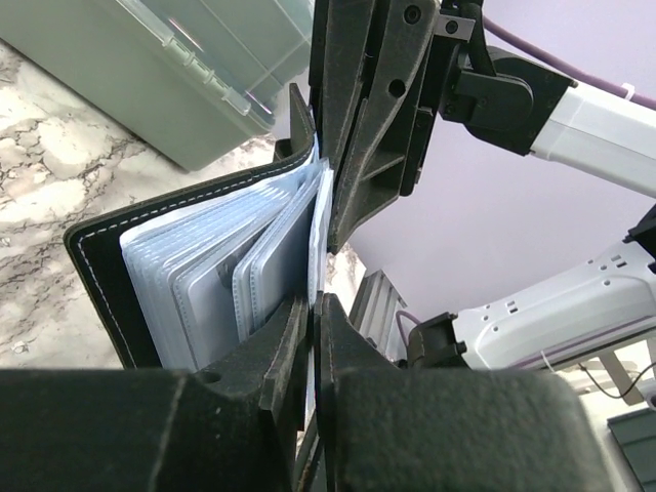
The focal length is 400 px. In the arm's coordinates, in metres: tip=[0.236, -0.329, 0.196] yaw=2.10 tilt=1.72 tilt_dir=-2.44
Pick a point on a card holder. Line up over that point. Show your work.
Card holder: at (92, 241)
Going straight down, the gripper lands at: (60, 454)
Offset right in the image ≈ -0.069 m, after correcting for the viewing angle (in raw pixels, the point is right of the landing spot)
Offset up in the image ≈ -0.006 m, after correcting for the viewing angle (in raw pixels, the point is above the landing spot)
Image right, in the arm's axes = (cos(yaw), sin(yaw)) = (cos(2.10), sin(2.10)) = (-0.505, 0.863)
Image up, in the arm's axes = (-sin(yaw), cos(yaw)) = (-0.863, -0.505)
Move = offset right · image right + offset up · image up = -0.069 · (-0.505, 0.863) + (-0.006) · (-0.863, -0.505) = (0.040, -0.057) m
Goal = tip + move = (0.236, -0.329) + (0.040, -0.057) = (0.276, -0.386) m
Distance to move = √(0.040² + (-0.057)²) = 0.070 m
Lined up to begin with (within 0.02 m)? 0.070 ≥ 0.02, so no
